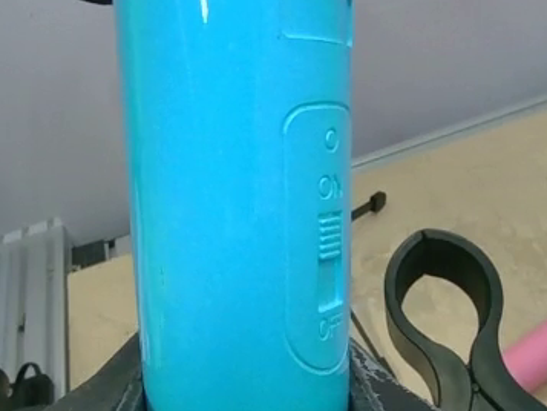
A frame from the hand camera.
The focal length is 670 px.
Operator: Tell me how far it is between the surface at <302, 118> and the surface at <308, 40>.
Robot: 1.0 cm
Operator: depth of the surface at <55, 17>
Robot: 57.5 cm
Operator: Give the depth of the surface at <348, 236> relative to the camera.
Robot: 9.8 cm
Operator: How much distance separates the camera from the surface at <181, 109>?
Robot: 8.7 cm
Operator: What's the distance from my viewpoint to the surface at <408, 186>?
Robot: 63.9 cm
